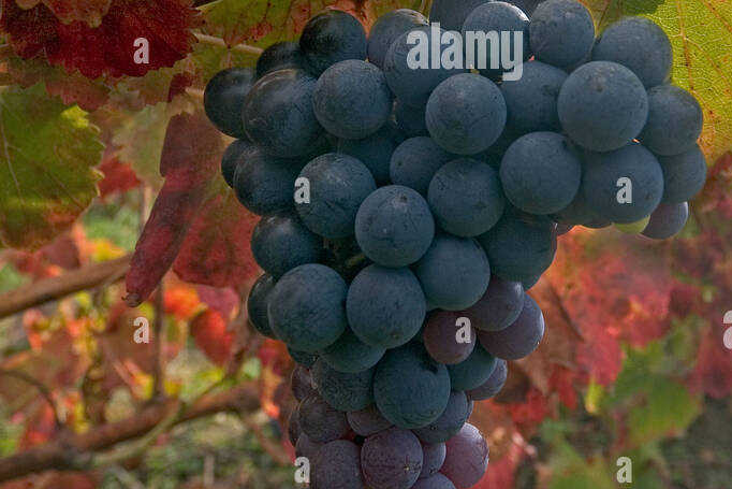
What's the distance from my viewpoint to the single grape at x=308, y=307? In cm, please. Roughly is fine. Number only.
21

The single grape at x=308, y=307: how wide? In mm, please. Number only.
15

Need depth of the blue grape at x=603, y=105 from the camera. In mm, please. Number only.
194

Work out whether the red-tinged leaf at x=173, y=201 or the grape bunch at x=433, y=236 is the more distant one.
red-tinged leaf

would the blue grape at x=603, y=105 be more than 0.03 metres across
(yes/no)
No

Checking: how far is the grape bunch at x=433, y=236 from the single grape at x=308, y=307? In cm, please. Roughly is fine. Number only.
3

